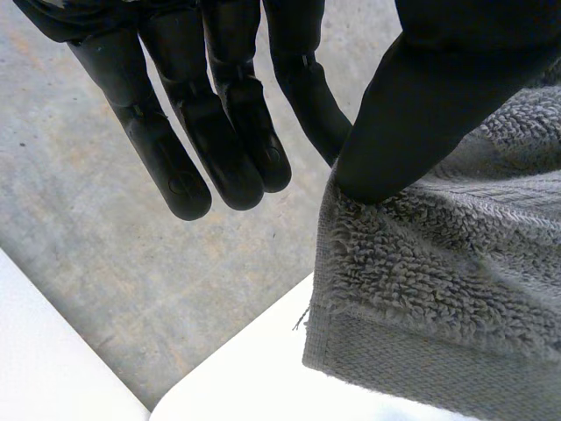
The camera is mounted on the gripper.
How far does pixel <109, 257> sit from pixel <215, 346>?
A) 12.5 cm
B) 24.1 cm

B) 24.1 cm

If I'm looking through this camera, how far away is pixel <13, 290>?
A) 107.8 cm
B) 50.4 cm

B) 50.4 cm

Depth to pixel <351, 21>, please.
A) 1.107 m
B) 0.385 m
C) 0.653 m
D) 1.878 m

C) 0.653 m

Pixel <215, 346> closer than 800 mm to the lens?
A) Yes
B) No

A) Yes

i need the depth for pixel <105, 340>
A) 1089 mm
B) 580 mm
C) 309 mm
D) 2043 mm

B) 580 mm

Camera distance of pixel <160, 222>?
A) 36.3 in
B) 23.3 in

B) 23.3 in

